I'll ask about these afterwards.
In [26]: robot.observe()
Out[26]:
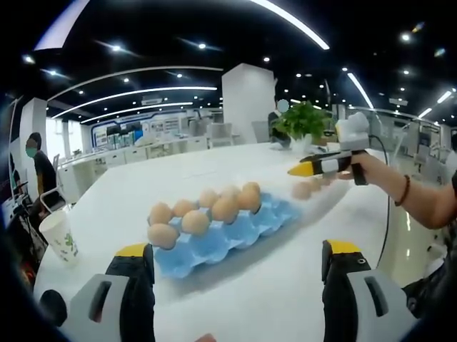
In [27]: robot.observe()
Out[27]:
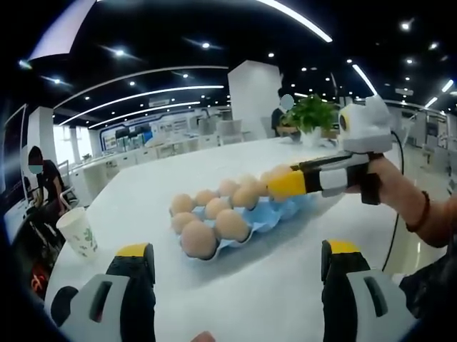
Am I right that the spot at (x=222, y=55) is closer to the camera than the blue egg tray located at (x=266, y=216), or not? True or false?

false

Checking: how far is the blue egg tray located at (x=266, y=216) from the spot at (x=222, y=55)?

Looks like 4.24 m.

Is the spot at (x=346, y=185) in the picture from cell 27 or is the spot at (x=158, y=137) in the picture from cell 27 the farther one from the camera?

The spot at (x=158, y=137) in the picture from cell 27, by depth.

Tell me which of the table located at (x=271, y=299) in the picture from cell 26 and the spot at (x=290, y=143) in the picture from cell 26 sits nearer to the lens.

Looks like the table located at (x=271, y=299) in the picture from cell 26.

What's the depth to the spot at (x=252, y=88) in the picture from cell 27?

The spot at (x=252, y=88) in the picture from cell 27 sits about 3.24 m away.

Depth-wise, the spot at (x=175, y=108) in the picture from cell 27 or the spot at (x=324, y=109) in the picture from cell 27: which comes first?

Looks like the spot at (x=324, y=109) in the picture from cell 27.

